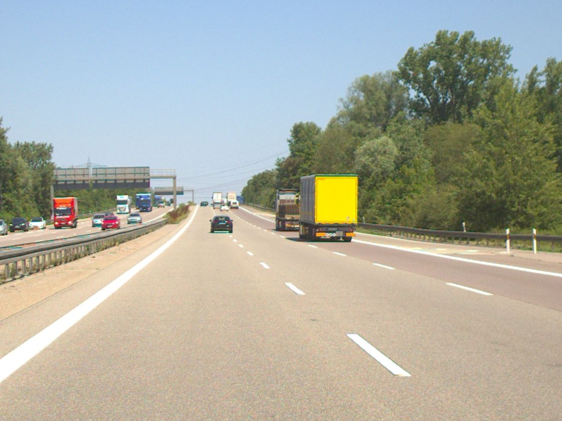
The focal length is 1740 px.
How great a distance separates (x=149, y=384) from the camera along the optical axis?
627 inches

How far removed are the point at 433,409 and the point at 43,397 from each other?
3.29 meters

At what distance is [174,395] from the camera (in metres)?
14.9

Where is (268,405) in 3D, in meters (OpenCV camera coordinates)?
(-0.10, 1.59, 14.24)

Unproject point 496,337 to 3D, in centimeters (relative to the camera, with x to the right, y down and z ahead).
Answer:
(277, 162, 2247)

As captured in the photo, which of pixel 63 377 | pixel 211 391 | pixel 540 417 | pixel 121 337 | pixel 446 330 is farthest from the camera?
pixel 446 330

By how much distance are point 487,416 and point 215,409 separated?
214 centimetres

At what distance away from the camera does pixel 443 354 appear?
19676 mm

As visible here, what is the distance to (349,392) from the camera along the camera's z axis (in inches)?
597

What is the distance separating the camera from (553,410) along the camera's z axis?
14.1 metres

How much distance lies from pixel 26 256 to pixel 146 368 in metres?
23.5

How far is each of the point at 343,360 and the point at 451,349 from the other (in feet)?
7.07

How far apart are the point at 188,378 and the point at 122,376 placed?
0.65m

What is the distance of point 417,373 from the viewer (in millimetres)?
17073

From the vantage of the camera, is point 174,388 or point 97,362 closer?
point 174,388

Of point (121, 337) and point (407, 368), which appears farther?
point (121, 337)

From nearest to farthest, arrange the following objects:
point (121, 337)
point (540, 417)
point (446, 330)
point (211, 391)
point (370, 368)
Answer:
point (540, 417) < point (211, 391) < point (370, 368) < point (121, 337) < point (446, 330)

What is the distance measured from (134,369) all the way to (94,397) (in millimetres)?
2712

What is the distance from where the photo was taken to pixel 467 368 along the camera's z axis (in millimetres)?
17921

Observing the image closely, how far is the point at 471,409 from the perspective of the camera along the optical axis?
14.1 m

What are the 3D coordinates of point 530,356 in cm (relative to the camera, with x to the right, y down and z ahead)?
(277, 162, 1951)

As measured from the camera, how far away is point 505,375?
56.1 feet
